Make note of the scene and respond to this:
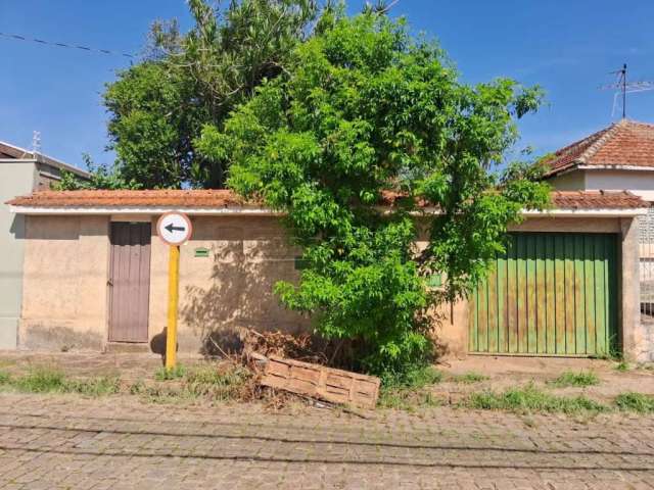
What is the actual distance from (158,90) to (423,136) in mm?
13217

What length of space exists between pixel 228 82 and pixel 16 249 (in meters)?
6.94

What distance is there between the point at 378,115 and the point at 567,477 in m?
3.98

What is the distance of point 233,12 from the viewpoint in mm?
13305

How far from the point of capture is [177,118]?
16062 millimetres

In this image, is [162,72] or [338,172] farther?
[162,72]

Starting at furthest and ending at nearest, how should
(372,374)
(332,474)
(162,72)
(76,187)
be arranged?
(162,72)
(76,187)
(372,374)
(332,474)

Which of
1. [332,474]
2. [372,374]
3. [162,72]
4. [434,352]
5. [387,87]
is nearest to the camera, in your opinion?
[332,474]

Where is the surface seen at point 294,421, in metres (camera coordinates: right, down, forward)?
(-0.35, 1.90, 5.61)

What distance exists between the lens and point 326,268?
6.09 m

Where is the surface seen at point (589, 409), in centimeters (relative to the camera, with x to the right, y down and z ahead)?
(304, 192, 604)

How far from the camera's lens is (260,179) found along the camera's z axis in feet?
20.3

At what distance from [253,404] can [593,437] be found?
3.64 meters

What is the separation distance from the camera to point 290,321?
8.35 metres

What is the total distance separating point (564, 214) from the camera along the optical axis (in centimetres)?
795

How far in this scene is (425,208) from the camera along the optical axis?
682 centimetres

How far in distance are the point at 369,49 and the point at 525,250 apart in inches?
173

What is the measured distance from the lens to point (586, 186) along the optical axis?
11469 millimetres

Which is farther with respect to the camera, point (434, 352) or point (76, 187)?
point (76, 187)

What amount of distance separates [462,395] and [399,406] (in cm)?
91

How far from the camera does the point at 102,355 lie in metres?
8.53

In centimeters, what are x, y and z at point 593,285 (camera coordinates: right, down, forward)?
(429, 65, 838)

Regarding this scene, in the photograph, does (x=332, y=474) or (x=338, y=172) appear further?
(x=338, y=172)
